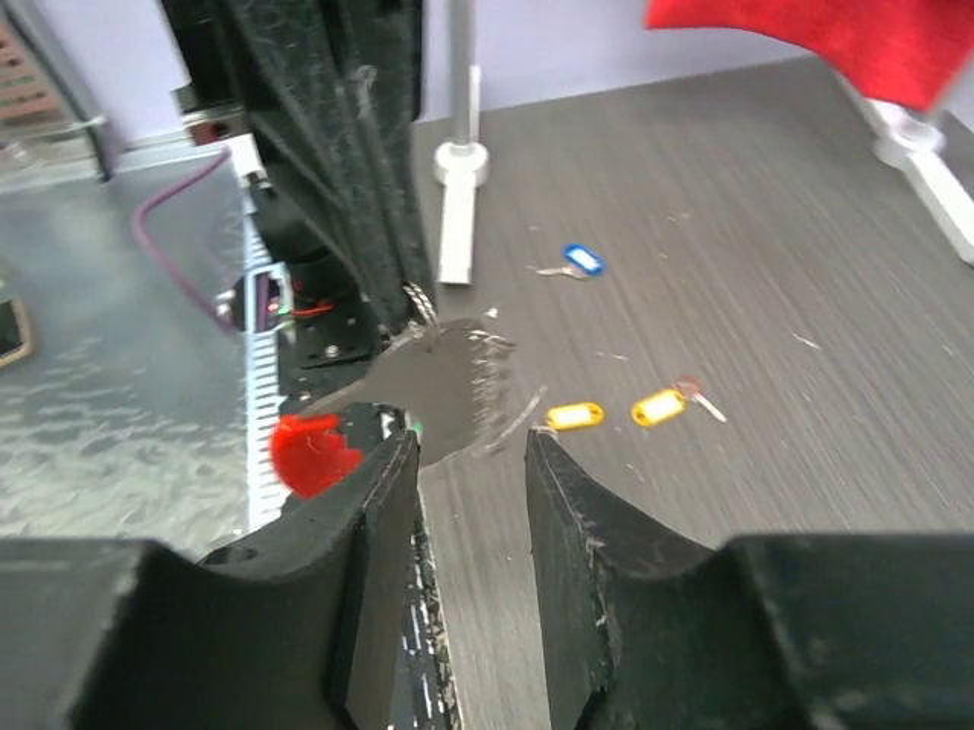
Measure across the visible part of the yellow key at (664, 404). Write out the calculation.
Actual size ≈ 4.6 cm
Edge pixels: (635, 419), (682, 396)
Size in pixels = √((682 − 635)² + (419 − 396)²) = 52 px
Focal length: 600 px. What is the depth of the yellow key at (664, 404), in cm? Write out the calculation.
Distance from the camera = focal length × actual size ÷ size in pixels = 600 × 4.6 ÷ 52 = 53.1 cm
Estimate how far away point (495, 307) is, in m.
0.584
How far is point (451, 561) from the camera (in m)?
0.455
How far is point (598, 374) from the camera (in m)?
0.537
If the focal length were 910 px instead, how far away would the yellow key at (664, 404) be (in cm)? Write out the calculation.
Distance from the camera = focal length × actual size ÷ size in pixels = 910 × 4.6 ÷ 52 = 80.5 cm
